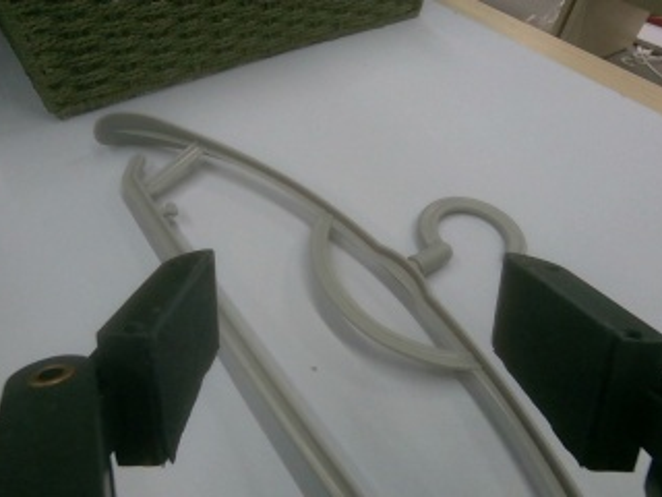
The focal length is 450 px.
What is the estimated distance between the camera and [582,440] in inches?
2.98

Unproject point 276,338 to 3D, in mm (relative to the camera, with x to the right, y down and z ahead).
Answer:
(-27, 45, 222)

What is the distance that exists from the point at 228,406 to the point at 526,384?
0.470 ft

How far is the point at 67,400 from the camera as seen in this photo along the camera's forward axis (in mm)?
59

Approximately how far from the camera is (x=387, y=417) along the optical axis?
0.200 meters

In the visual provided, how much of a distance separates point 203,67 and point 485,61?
0.258 m

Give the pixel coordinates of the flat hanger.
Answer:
[375,301]

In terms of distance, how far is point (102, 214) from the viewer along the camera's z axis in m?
0.268

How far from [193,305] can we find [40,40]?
303 mm

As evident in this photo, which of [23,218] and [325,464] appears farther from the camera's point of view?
[23,218]

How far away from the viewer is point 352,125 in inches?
13.61

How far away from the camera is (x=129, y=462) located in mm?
71

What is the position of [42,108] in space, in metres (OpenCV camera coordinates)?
(-0.220, -0.107, 0.333)

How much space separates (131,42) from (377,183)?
0.686 ft

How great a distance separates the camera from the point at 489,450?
0.194m

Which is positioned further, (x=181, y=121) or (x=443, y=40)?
(x=443, y=40)

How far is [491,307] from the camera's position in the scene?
242mm

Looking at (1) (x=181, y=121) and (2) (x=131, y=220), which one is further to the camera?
(1) (x=181, y=121)
